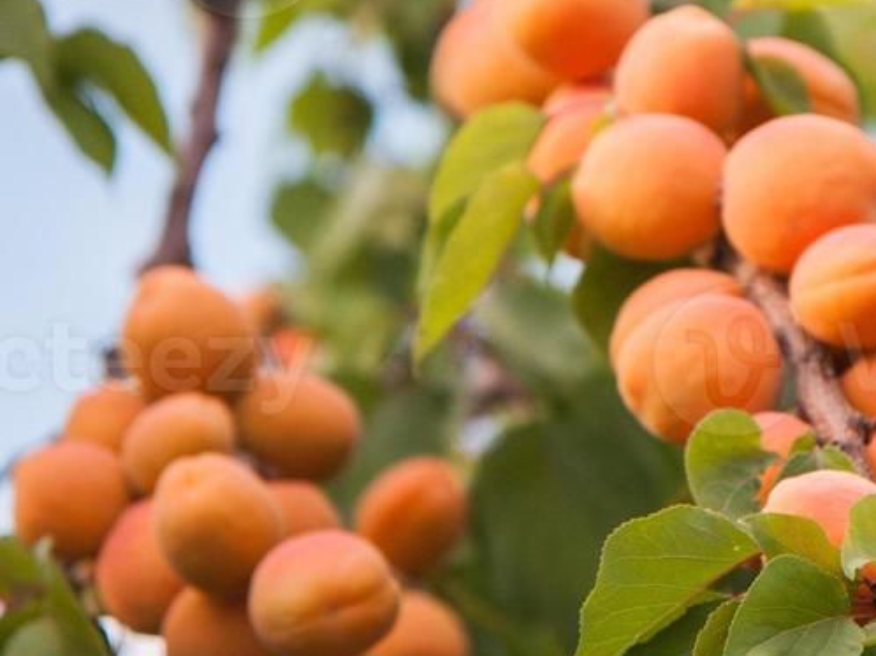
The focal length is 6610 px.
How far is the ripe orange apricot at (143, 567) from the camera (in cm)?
189.1
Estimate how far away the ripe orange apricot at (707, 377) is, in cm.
180.9
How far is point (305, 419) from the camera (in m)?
1.94
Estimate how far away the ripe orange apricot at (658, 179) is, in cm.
184.3
